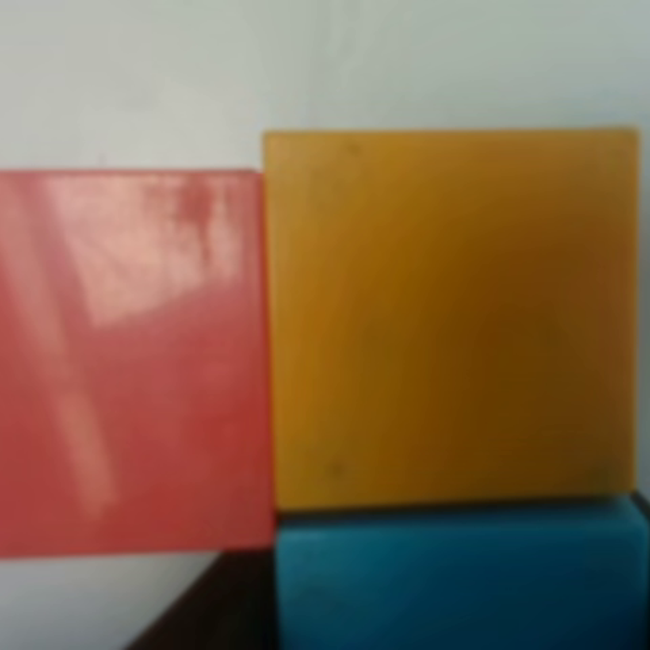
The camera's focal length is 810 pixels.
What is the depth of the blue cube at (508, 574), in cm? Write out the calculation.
Physical size ≈ 4.3 cm
Edges: (278, 574), (647, 574)
Size in the image = 647 − 278 = 369 px
Depth = focal length × physical size / size in the image = 810 × 4.3 / 369 = 9.4 cm
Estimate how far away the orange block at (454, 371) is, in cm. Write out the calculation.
Physical size ≈ 4.3 cm
Edges: (451, 132), (456, 502)
Size in the image = √((456 − 451)² + (502 − 132)²) = 370 px
Depth = focal length × physical size / size in the image = 810 × 4.3 / 370 = 9.4 cm
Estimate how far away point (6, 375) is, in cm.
9.3
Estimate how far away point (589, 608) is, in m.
0.10
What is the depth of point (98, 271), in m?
0.09
